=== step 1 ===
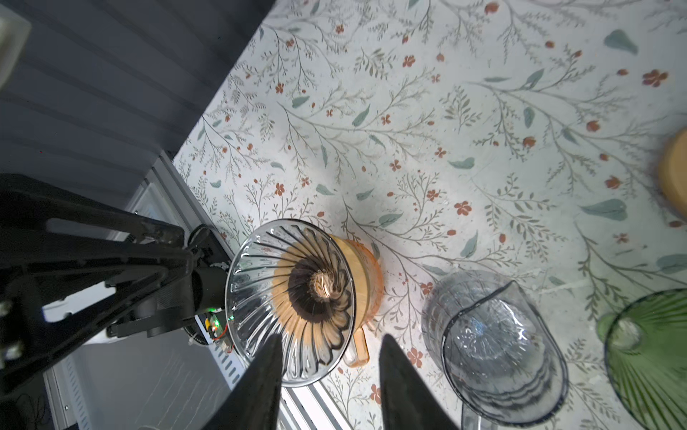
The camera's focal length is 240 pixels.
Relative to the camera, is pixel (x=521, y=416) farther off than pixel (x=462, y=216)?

no

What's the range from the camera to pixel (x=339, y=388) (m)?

0.304

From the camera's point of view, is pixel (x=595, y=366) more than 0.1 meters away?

yes

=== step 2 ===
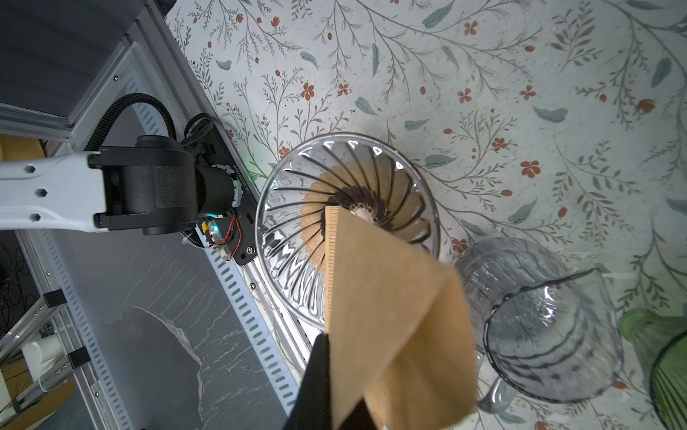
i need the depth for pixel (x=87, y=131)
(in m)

0.442

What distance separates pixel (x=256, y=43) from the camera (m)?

0.323

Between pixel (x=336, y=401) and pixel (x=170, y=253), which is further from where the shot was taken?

pixel (x=170, y=253)

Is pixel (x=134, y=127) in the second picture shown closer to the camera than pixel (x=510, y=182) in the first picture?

no

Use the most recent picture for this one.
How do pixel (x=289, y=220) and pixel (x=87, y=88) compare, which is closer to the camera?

pixel (x=289, y=220)

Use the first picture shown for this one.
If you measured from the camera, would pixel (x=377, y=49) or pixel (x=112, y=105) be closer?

pixel (x=377, y=49)

